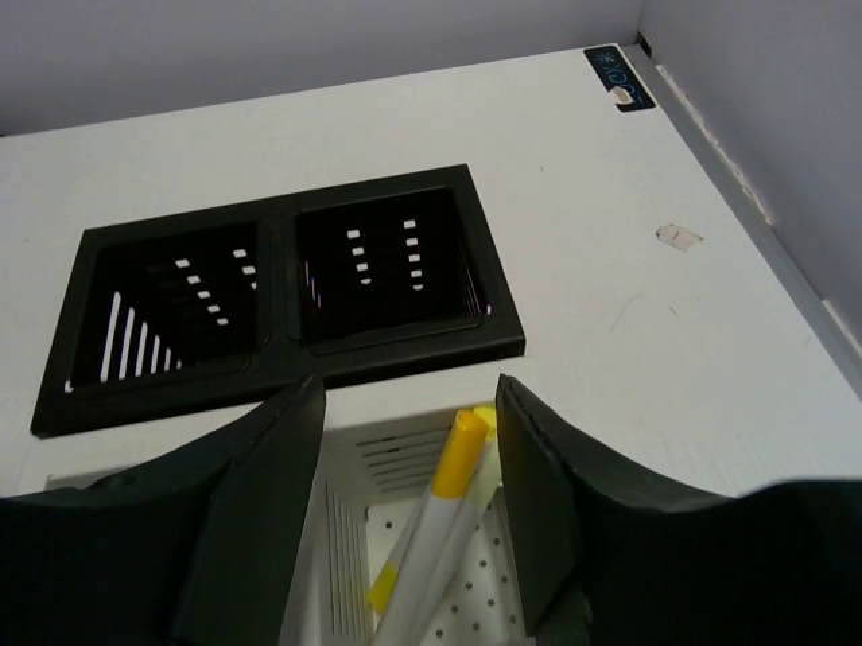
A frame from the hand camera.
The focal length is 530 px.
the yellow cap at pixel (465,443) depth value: 0.18 meters.
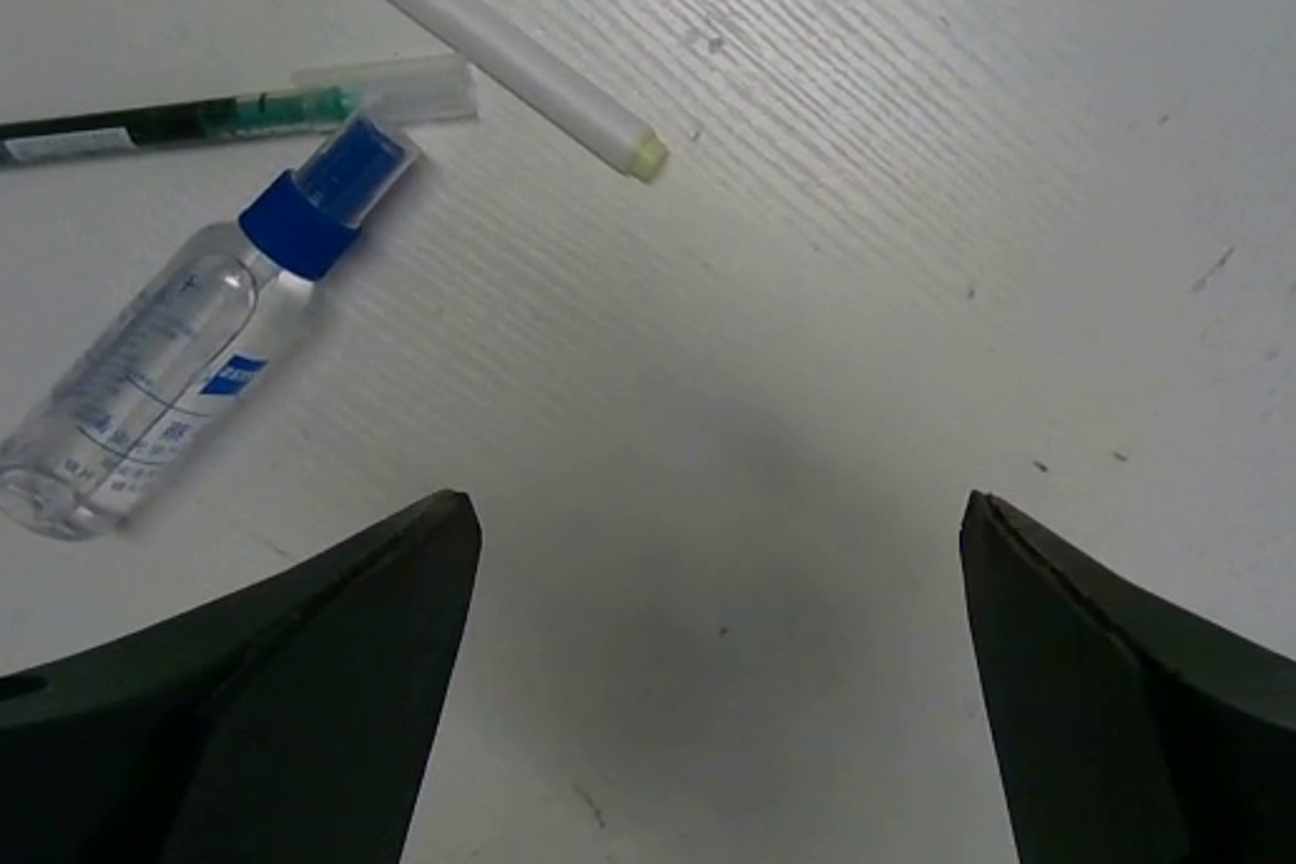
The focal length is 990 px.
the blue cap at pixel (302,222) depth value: 0.23 meters.
